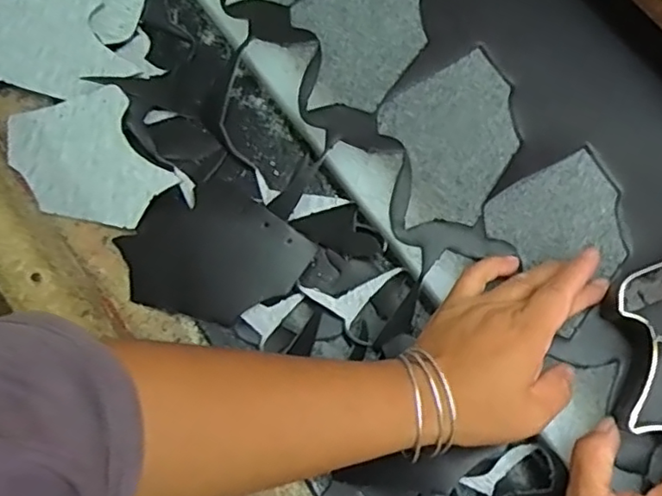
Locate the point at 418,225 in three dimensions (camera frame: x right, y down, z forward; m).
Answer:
(0.064, -0.016, 0.426)

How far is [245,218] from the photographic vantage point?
44.1cm

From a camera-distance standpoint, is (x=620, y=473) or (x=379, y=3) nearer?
(x=620, y=473)

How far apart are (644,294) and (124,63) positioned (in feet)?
1.39

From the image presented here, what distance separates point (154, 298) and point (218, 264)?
0.165ft

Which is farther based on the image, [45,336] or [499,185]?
[499,185]

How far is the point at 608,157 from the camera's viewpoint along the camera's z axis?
16.74 inches

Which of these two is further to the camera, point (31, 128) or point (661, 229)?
point (31, 128)

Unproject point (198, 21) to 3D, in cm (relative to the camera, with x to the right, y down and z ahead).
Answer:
(-11.0, -19.1, 51.3)

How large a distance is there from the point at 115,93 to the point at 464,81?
0.26 metres

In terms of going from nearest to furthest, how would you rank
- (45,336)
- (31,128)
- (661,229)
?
(45,336), (661,229), (31,128)

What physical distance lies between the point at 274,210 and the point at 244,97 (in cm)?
11.1

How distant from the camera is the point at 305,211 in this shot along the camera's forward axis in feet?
1.52

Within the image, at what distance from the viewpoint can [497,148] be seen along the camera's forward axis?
17.04 inches

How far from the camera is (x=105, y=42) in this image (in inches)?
19.34

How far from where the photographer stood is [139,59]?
0.50 meters

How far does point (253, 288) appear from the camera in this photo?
0.43 m

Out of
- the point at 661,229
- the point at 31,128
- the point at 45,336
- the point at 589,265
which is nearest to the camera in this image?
the point at 45,336

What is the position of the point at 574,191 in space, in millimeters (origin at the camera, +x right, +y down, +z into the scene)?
(178, -42, 423)

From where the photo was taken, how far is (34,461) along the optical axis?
0.758ft

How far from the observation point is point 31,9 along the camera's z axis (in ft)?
1.59

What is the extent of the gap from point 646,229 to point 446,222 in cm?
14.4

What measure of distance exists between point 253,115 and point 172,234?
11.8cm
